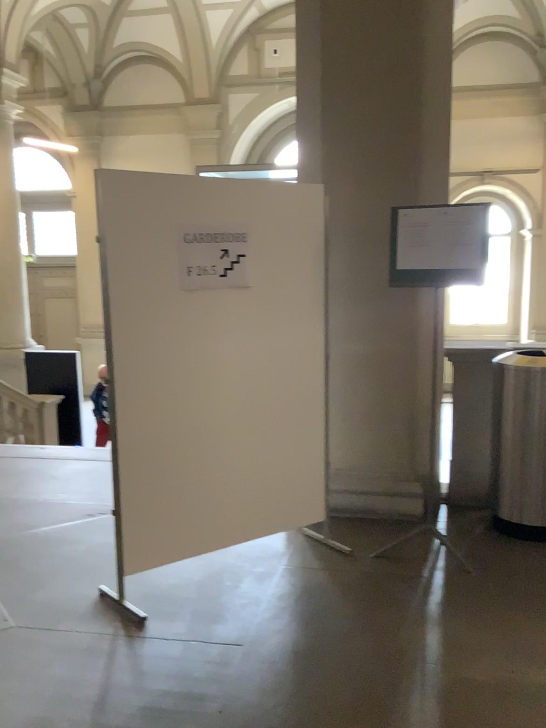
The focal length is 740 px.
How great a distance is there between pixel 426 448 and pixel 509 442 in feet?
1.80

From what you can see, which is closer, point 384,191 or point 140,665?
point 140,665

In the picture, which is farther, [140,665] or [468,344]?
[468,344]

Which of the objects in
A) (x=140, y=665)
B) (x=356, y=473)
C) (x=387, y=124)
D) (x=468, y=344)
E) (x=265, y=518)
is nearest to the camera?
(x=140, y=665)

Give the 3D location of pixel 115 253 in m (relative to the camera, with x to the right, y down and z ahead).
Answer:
(-0.69, -0.48, 3.30)

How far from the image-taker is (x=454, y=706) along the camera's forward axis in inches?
99.8

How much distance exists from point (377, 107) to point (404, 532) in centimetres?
243

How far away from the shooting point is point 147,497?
3.41m

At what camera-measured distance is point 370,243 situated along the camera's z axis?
4367 millimetres

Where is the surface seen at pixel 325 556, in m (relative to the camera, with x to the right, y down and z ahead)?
(0.28, 1.02, 3.91)

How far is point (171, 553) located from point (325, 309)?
174cm

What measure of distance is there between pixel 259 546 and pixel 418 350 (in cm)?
148

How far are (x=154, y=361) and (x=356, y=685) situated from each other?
1609mm

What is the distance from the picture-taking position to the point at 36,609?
3.35 m

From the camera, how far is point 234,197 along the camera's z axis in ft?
11.6

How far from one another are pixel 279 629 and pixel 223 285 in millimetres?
1585

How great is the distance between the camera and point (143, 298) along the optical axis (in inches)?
130

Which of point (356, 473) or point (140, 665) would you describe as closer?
point (140, 665)

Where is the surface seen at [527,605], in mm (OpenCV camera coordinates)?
(1142, 1085, 3288)

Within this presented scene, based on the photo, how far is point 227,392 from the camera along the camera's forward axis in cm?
363

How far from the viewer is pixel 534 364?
406cm

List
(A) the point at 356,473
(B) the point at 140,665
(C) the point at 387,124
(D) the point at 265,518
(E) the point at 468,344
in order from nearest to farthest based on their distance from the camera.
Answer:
1. (B) the point at 140,665
2. (D) the point at 265,518
3. (C) the point at 387,124
4. (A) the point at 356,473
5. (E) the point at 468,344

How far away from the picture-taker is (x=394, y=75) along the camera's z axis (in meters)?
4.26
